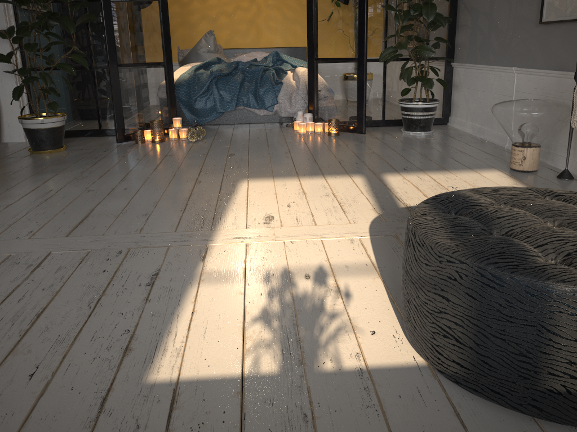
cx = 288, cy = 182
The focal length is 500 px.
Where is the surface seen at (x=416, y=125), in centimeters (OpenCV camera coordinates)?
(113, -50, 438)

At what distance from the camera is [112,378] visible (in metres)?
1.23

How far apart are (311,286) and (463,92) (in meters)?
3.48

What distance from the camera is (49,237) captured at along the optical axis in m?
2.18

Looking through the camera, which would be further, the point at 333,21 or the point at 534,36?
the point at 333,21

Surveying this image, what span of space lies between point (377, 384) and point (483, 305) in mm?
333

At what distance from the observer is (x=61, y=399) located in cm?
117

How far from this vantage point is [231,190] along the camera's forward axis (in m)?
2.84

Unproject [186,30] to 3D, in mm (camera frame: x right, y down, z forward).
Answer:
(-1444, -2148, 7039)

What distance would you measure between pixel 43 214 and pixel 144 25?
7.75 feet

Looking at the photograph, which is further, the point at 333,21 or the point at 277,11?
the point at 277,11

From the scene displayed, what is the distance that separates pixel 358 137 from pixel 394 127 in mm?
631

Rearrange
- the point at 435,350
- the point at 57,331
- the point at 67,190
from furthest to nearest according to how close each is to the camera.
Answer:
1. the point at 67,190
2. the point at 57,331
3. the point at 435,350

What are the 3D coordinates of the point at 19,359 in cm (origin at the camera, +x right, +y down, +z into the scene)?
(-71, 47, 132)

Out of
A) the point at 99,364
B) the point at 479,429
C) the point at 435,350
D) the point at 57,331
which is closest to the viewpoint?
the point at 479,429

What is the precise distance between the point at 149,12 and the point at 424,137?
2.61 metres

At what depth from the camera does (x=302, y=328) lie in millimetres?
1428

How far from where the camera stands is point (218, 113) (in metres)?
5.14

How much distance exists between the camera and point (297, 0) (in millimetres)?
7040

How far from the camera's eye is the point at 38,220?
2.40 m

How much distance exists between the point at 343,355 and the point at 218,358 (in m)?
0.33

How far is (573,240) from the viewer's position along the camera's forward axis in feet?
3.69

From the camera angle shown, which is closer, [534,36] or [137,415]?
[137,415]
